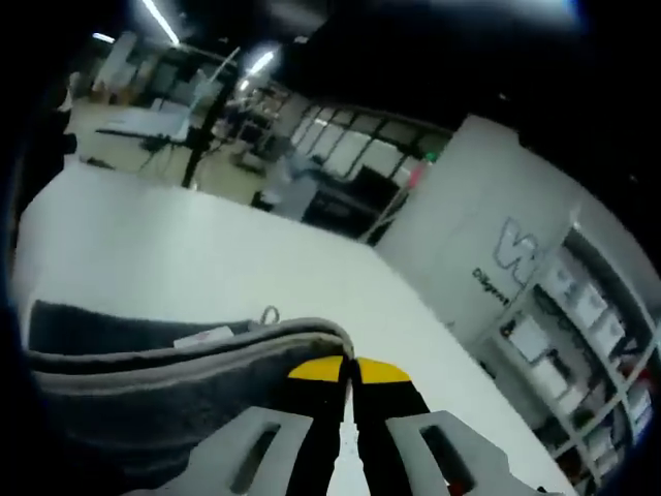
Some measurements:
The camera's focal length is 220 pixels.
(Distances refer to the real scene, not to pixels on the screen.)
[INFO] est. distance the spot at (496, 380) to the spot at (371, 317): 7 feet
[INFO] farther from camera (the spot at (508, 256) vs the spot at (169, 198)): the spot at (508, 256)
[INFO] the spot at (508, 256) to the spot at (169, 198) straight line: 9 feet
